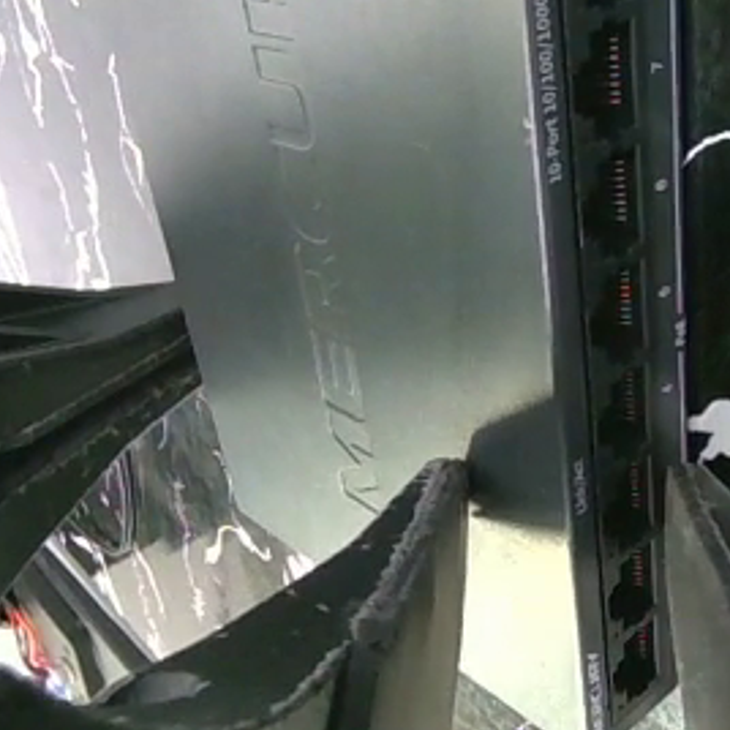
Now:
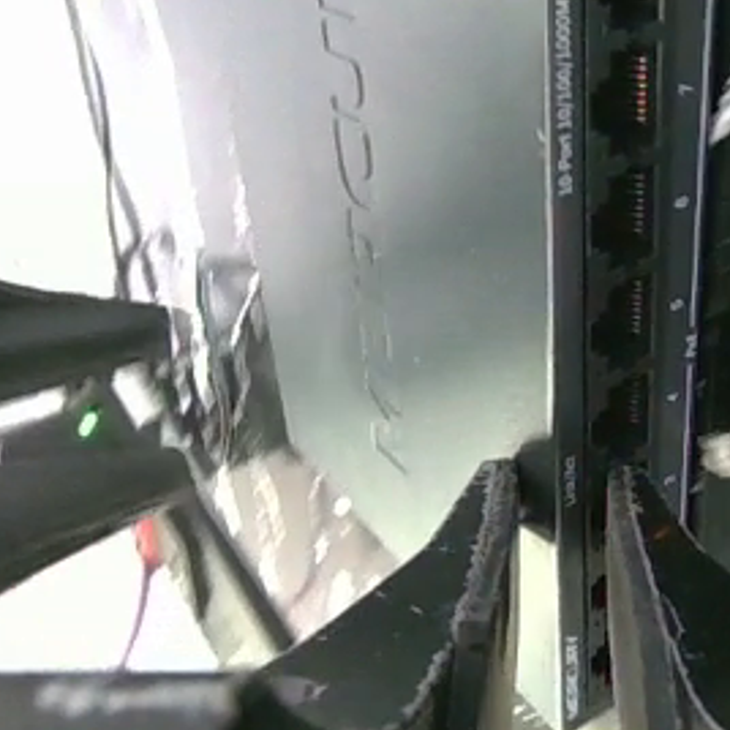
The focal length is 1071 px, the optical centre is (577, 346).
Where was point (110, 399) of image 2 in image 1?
out of view
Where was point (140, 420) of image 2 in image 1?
hidden
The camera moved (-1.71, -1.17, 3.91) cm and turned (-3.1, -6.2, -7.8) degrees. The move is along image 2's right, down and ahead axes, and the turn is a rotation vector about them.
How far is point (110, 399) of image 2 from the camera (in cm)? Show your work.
Match in image 1: out of view, so can't triangulate
Depth by eye ≈ 53.8 cm
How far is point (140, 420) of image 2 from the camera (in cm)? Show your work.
Match in image 1: hidden, so can't triangulate
Depth by eye ≈ 51.4 cm
